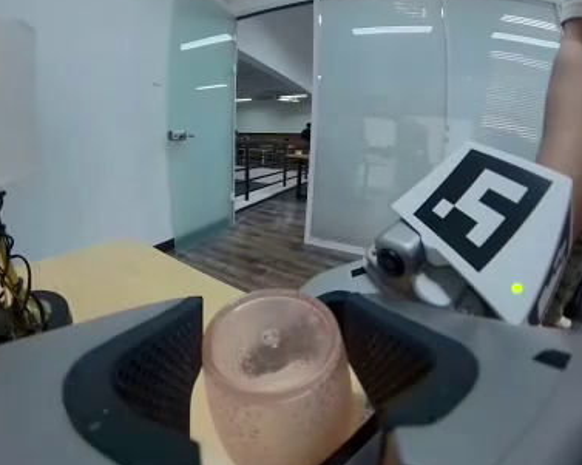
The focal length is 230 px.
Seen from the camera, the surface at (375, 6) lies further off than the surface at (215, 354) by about 1.3 m.
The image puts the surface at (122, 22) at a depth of 0.9 m.
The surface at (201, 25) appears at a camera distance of 1.5 m.
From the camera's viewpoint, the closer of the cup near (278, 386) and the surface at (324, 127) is the cup near (278, 386).
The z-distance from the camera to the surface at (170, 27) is 1.2 m.
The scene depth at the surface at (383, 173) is 1.8 m.
